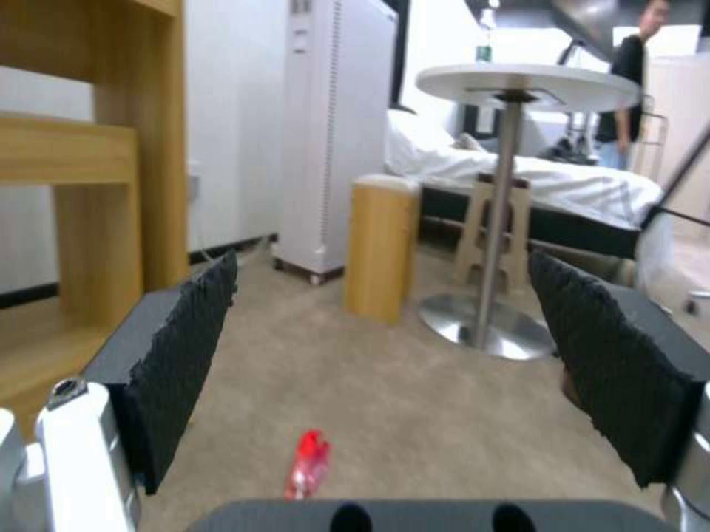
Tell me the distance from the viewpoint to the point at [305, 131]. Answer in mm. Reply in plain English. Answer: The distance between the lens and the point at [305, 131] is 1595 mm.
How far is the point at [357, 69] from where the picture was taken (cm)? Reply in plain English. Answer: Measured from the camera, the point at [357, 69] is 164.4 cm away.
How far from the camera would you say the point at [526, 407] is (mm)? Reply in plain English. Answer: The camera is separated from the point at [526, 407] by 1031 mm.
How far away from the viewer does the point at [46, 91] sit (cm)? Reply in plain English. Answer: Along the camera's viewing axis, the point at [46, 91] is 113.3 cm out.
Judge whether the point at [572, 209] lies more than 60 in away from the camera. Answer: yes
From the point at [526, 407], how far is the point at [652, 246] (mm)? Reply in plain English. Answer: Taking depth into account, the point at [526, 407] and the point at [652, 246] are 1432 mm apart.
